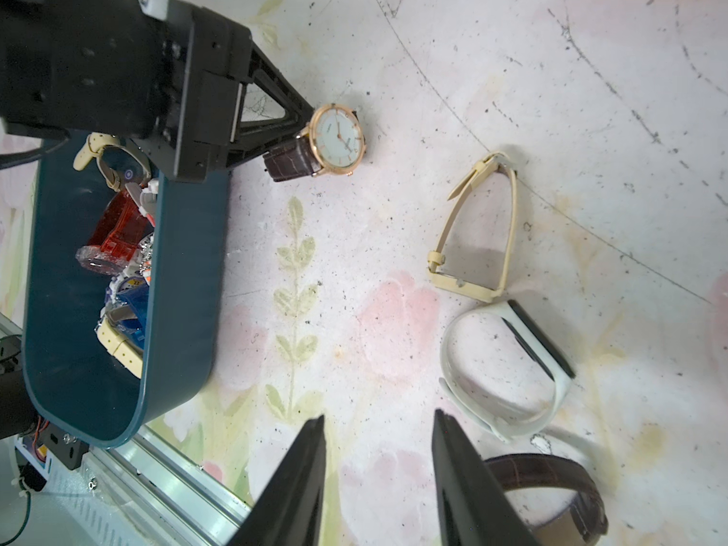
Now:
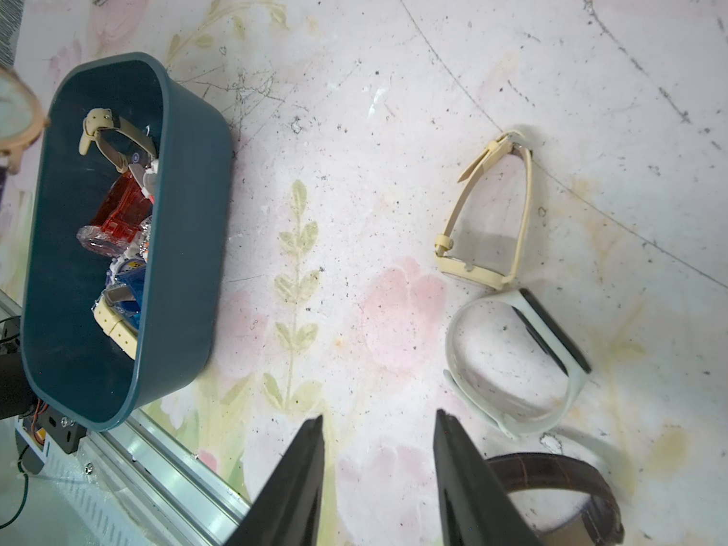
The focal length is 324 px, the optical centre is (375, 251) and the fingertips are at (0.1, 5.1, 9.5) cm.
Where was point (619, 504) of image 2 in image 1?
[603, 498]
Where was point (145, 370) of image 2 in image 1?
[150, 387]
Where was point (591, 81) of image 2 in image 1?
[570, 104]
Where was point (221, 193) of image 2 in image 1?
[219, 211]
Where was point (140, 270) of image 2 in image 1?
[141, 287]
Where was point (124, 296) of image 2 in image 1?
[126, 315]
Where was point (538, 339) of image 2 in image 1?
[526, 347]
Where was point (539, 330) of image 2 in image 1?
[526, 339]
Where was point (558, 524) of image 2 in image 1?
[548, 518]
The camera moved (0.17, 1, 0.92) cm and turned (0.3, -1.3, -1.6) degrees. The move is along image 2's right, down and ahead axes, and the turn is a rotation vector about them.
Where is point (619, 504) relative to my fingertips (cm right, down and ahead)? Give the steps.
Same point in image 1: (603, 498)
Lens distortion: small
Without the rotation = (603, 498) rotated by (-0.3, 1.3, 1.6) degrees = (608, 511)
Shift in x = 608 - 619 = -11 px
Pixels from centre = 608 - 375 = 233 px
Depth = (focal length × move right - pixels from centre × move ahead) / shift = (324 × 0.17 - 233 × 0.92) / (-11) = (55.08 - 214.36) / (-11) = -159.28 / (-11) = 14.5 cm
Right of the camera ≈ 11.0 cm
Down from the camera ≈ 10.6 cm
From the fingertips = (right, down, depth) - fingertips = (11.0, 10.6, 14.5) - (0.1, 5.1, 9.5) = (10.9, 5.5, 5.0) cm
Between the fingers? no
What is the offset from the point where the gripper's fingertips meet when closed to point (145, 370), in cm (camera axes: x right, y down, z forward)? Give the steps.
Same point in image 1: (150, 387)
Lens distortion: small
Without the rotation = (150, 387) rotated by (-0.3, 1.3, 1.6) degrees = (157, 381)
Shift in x = 157 - 145 = 12 px
Pixels from centre = 157 - 375 = -218 px
Depth = (focal length × move right - pixels from centre × move ahead) / shift = (324 × 0.17 - (-218) × 0.92) / 12 = (55.08 - (-200.56)) / 12 = 255.64 / 12 = 21.3 cm
Right of the camera ≈ -15.2 cm
Down from the camera ≈ 7.4 cm
From the fingertips = (right, down, depth) - fingertips = (-15.2, 7.4, 21.3) - (0.1, 5.1, 9.5) = (-15.3, 2.3, 11.8) cm
Between the fingers? no
